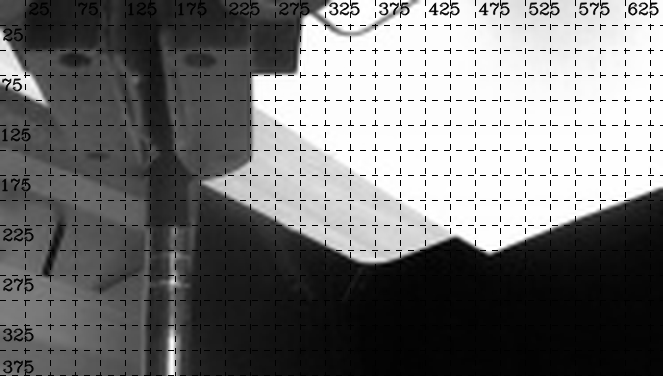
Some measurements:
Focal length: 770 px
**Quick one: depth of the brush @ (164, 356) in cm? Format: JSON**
{"estimate_cm": 10}

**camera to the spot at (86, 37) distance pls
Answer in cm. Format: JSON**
{"estimate_cm": 7}

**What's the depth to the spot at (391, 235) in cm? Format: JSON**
{"estimate_cm": 60}

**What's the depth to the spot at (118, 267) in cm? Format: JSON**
{"estimate_cm": 206}

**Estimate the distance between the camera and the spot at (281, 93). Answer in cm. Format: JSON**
{"estimate_cm": 40}

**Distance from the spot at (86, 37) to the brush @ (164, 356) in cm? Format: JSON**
{"estimate_cm": 5}

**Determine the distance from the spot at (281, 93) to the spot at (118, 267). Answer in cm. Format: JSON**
{"estimate_cm": 177}

